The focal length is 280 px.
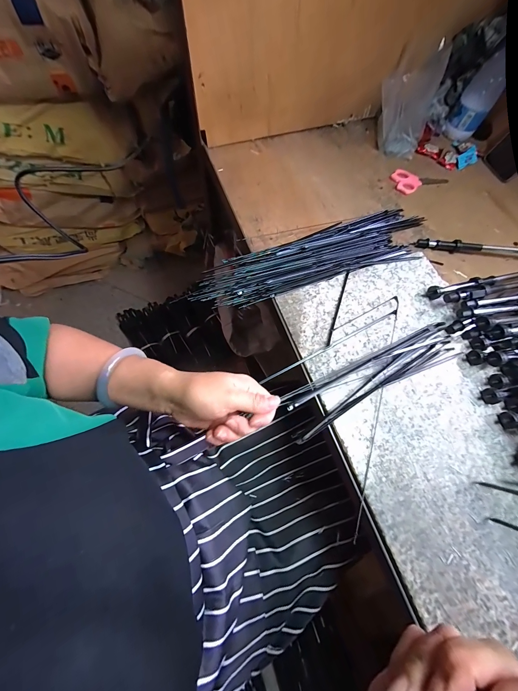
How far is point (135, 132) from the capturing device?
2.609ft

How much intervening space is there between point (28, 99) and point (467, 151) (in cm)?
105.8

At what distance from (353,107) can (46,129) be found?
0.837 meters

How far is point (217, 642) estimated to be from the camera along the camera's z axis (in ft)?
0.967

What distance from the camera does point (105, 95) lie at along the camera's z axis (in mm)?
695

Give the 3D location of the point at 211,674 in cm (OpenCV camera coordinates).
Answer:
(-4.6, 32.5, 28.4)

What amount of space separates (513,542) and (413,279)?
13.13 inches

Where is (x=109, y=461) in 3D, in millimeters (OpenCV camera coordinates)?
(-129, 100, 244)

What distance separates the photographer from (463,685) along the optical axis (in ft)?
0.455

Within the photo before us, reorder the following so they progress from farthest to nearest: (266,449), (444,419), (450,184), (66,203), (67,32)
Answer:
(66,203) → (67,32) → (450,184) → (266,449) → (444,419)

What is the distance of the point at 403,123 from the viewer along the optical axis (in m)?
0.519

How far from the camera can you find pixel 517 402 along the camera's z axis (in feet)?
1.090

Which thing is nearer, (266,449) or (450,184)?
(266,449)

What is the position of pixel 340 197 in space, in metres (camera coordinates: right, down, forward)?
(0.150, -0.272, 0.492)

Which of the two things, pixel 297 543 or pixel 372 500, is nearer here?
pixel 372 500

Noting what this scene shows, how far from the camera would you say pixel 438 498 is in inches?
11.99

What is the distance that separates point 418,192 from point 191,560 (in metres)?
0.669

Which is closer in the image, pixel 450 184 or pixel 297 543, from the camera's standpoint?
pixel 297 543

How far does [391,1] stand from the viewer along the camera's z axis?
1.367ft

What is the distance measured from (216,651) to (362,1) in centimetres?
88.7

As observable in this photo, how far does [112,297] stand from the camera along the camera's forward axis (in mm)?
1273

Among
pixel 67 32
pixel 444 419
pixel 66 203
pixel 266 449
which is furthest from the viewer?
pixel 66 203
